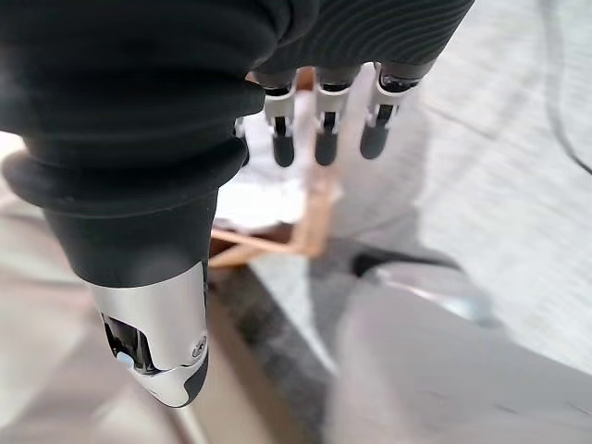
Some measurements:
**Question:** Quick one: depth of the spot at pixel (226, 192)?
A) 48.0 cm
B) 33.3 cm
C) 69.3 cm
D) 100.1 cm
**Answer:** A

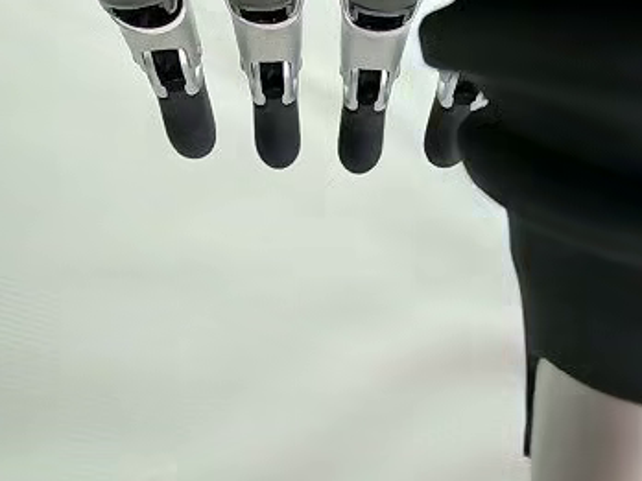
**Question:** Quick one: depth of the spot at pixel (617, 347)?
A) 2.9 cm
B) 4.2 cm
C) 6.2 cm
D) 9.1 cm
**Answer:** C

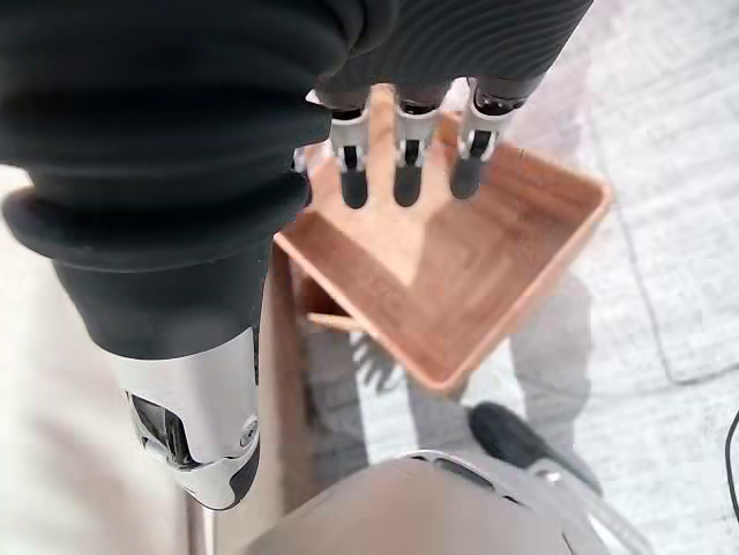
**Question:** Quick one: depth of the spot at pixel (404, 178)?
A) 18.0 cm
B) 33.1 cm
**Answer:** A

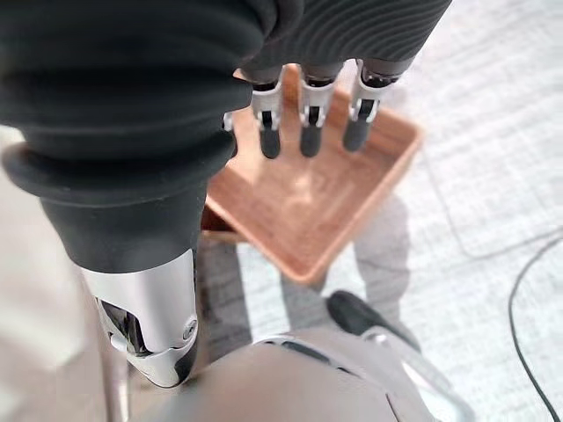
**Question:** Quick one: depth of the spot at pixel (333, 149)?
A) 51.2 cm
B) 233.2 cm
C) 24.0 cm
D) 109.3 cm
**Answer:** A

